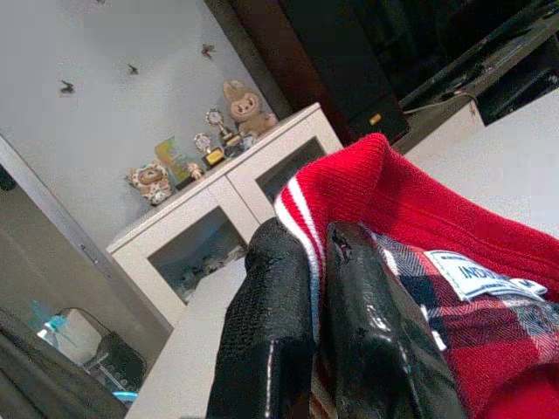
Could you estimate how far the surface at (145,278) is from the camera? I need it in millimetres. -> approximately 993 millimetres
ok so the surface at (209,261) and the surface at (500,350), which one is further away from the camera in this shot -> the surface at (209,261)
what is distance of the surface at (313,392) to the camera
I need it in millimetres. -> approximately 71 millimetres
